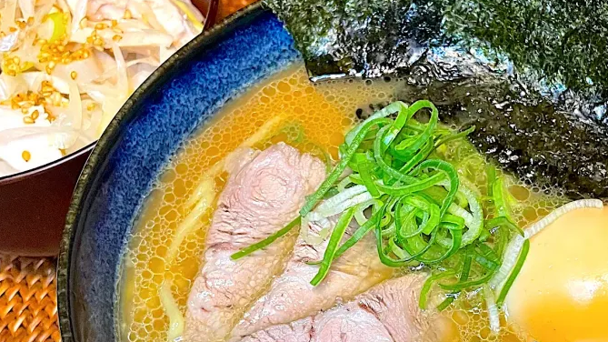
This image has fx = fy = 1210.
Question: Could you tell me the width of the sliced green onion at x=415, y=208?
Answer: 56 mm

Question: I'd like the distance from the camera to the sliced green onion at x=415, y=208.
Answer: 320 mm

